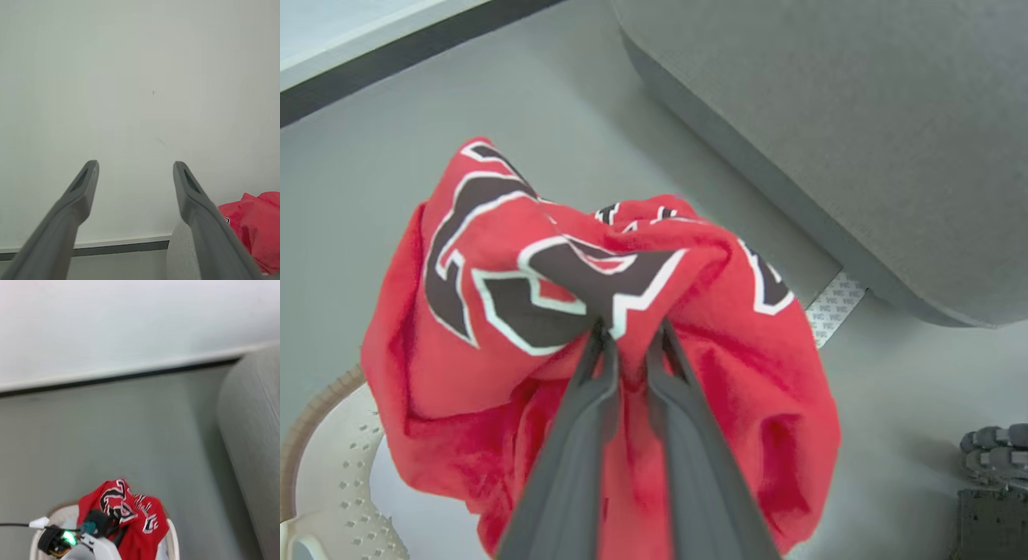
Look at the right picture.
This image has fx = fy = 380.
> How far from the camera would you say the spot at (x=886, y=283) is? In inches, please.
15.8
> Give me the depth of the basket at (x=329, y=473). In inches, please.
8.8
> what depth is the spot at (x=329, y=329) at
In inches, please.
14.7
